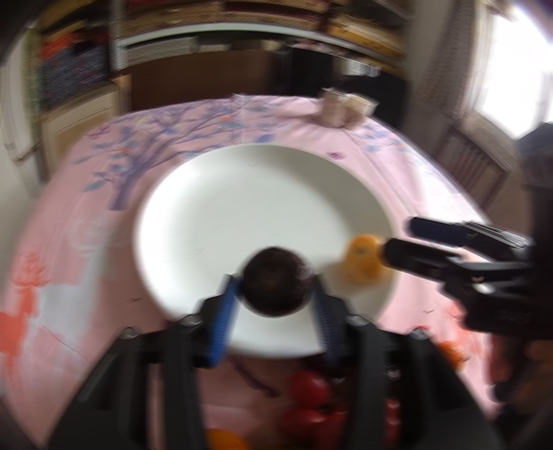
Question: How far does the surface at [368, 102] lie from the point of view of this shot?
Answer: 42.0 cm

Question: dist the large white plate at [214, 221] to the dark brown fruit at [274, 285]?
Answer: 13.2 cm

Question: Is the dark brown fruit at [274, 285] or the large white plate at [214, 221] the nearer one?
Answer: the dark brown fruit

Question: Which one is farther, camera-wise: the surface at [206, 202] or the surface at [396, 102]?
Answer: the surface at [396, 102]

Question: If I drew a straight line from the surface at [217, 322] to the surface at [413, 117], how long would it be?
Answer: 179.6 cm

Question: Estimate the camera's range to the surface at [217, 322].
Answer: 7.9 cm

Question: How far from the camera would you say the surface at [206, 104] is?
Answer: 47.5 cm

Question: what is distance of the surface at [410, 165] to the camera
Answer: 37.3 cm

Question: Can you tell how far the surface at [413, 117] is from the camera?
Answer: 120.3 cm

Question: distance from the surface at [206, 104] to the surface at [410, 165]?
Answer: 51.8 cm

